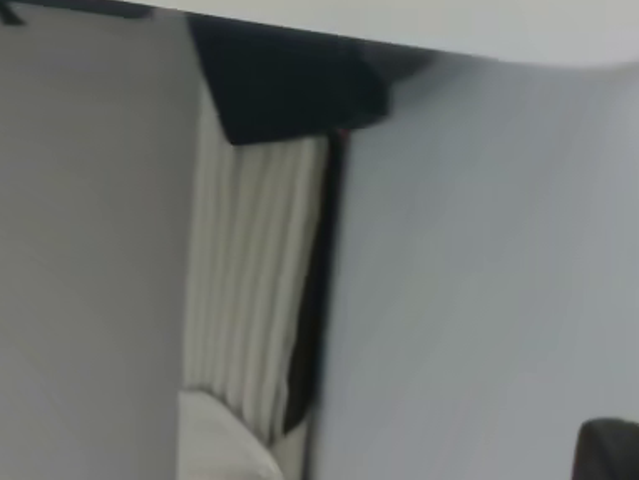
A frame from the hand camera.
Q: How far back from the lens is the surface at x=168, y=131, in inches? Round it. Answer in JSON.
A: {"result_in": 49}
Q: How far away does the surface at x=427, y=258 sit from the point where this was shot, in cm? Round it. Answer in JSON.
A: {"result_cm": 79}
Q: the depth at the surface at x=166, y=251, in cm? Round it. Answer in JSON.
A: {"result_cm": 123}
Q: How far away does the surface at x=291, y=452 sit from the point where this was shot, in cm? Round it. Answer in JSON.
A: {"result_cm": 105}
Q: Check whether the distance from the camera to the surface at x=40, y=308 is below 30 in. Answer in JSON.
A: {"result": false}
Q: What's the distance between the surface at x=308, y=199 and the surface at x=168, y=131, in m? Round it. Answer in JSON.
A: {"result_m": 0.27}
